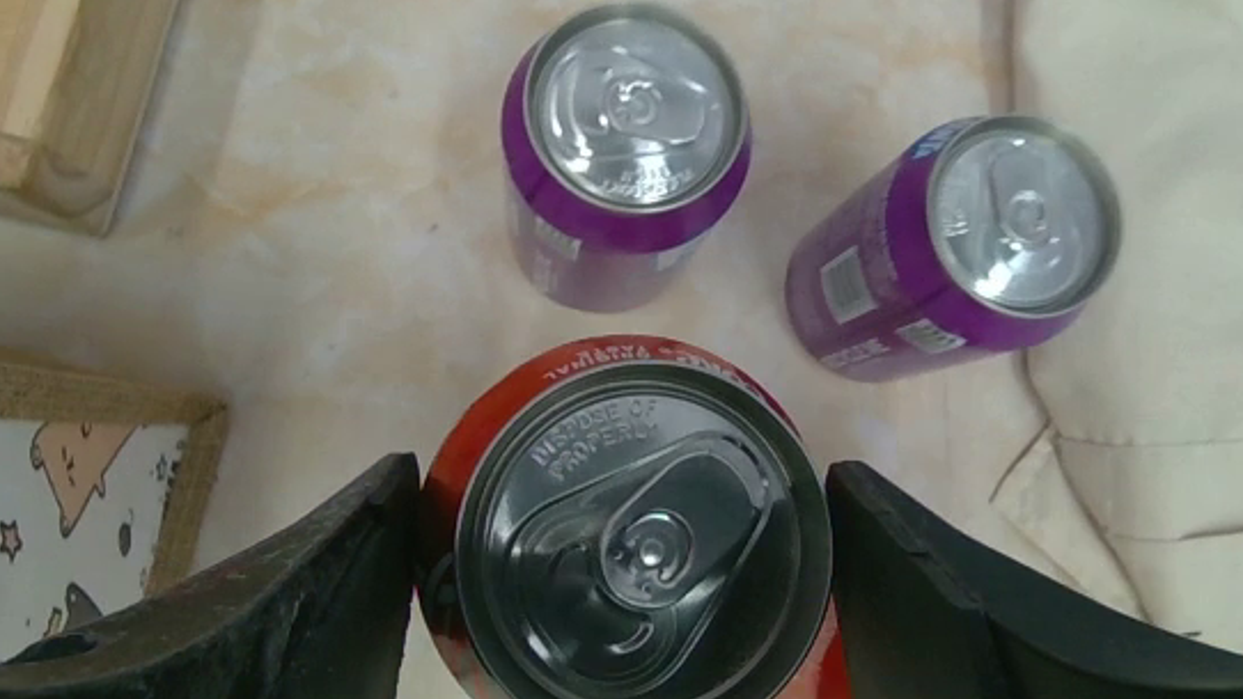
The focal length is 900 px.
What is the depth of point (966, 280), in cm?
22.3
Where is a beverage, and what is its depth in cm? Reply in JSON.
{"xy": [624, 118], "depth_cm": 21.4}
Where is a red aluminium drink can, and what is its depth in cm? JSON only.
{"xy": [624, 551], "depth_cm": 12.1}
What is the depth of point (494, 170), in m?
0.325
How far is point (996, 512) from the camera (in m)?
0.335
